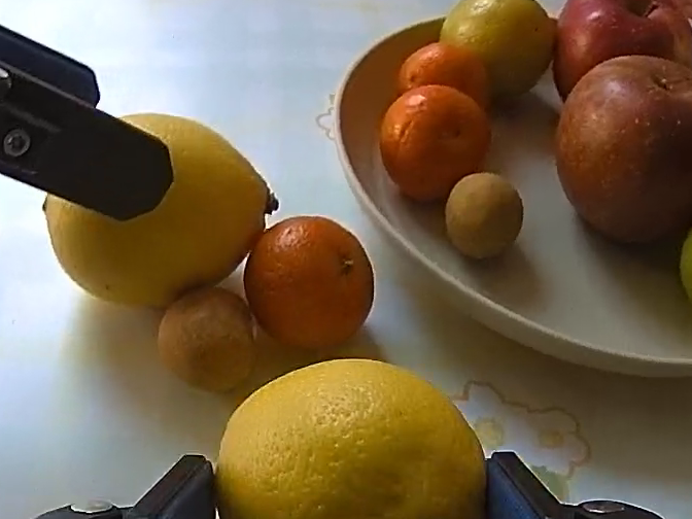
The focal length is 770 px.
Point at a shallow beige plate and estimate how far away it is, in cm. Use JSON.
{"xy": [569, 295], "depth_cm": 24.3}
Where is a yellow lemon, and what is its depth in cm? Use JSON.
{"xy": [352, 476], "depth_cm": 12.1}
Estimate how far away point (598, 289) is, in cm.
24.7
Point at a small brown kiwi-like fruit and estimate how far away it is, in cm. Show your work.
Location: (204, 342)
Edge pixels: (205, 288), (205, 389)
Size in the image = 389 − 288 = 101 px
Real size ≈ 2.7 cm
Distance from the camera = focal length × real size / size in the image = 770 × 2.7 / 101 = 20.6 cm
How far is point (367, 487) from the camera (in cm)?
12.1
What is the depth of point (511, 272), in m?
0.249
